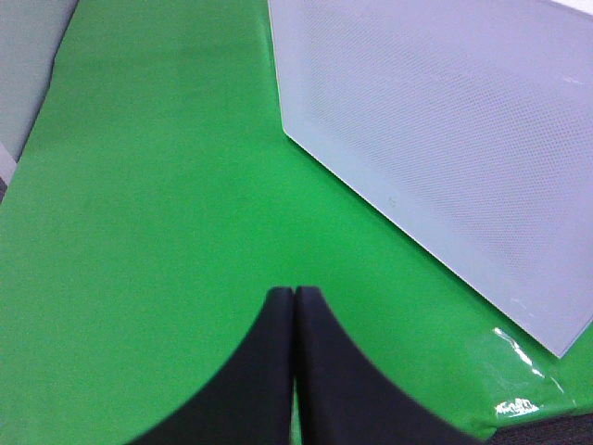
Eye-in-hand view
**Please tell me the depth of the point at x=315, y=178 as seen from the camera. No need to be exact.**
~0.50 m

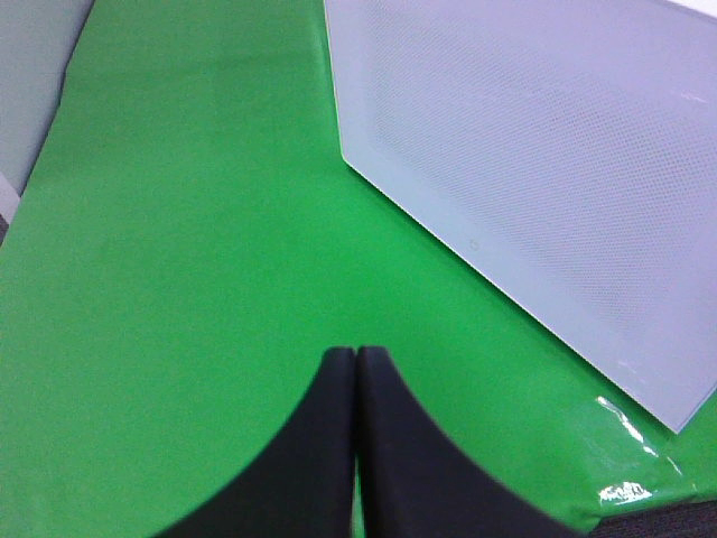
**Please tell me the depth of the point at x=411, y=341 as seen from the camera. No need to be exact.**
~0.41 m

